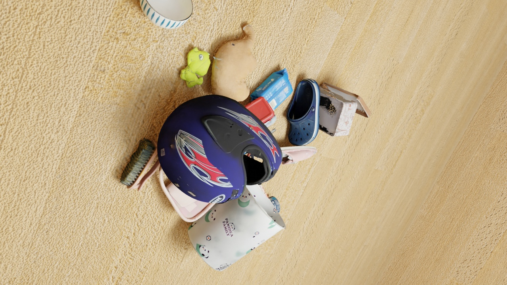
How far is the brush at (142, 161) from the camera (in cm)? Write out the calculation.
Opposite edges: (155, 144), (129, 188)
Actual size across the line of sight ≈ 14.0 cm
Size in the image = √((155 − 129)² + (188 − 144)²) = 51 px
Focal length ≈ 360 px
Distance from the camera = focal length × actual size ÷ size in the image = 360 × 14.0 ÷ 51 = 98.8 cm
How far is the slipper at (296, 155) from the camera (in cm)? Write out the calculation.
Opposite edges: (282, 155), (316, 152)
Actual size across the line of sight ≈ 12.5 cm
Size in the image = √((316 − 282)² + (155 − 152)²) = 34 px
Distance from the camera = focal length × actual size ÷ size in the image = 360 × 12.5 ÷ 34 = 132.4 cm
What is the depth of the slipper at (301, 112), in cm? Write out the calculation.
Opposite edges: (304, 79), (302, 145)
Actual size across the line of sight ≈ 23.2 cm
Size in the image = √((304 − 302)² + (145 − 79)²) = 66 px
Distance from the camera = focal length × actual size ÷ size in the image = 360 × 23.2 ÷ 66 = 126.5 cm
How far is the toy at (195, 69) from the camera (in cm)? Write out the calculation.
Opposite edges: (202, 50), (188, 86)
Actual size across the line of sight ≈ 10.4 cm
Size in the image = √((202 − 188)² + (86 − 50)²) = 39 px
Distance from the camera = focal length × actual size ÷ size in the image = 360 × 10.4 ÷ 39 = 96.0 cm
